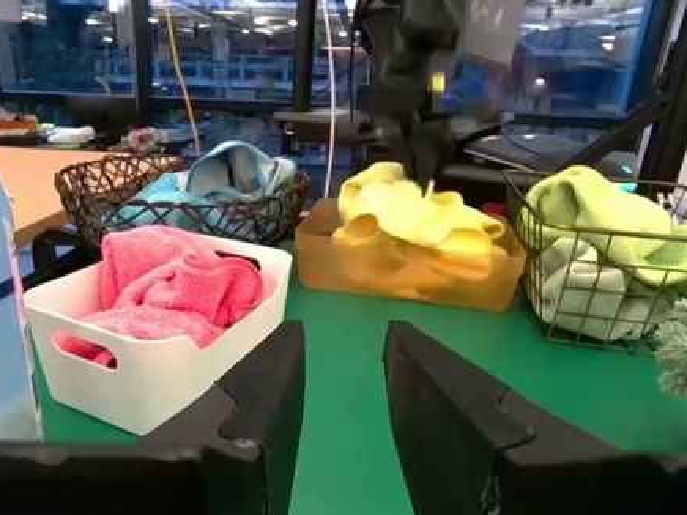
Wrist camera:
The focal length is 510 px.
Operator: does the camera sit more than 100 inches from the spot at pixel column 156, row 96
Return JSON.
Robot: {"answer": true}
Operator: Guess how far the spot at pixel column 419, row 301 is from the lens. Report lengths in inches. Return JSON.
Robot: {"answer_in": 23}
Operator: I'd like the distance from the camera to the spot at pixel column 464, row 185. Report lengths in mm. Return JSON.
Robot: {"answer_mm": 1089}
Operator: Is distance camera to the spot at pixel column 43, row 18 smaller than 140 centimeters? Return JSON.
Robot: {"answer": false}
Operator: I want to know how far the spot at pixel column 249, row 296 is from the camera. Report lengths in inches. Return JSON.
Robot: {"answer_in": 15}
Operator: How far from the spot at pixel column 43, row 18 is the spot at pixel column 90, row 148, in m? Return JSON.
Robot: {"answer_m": 1.69}
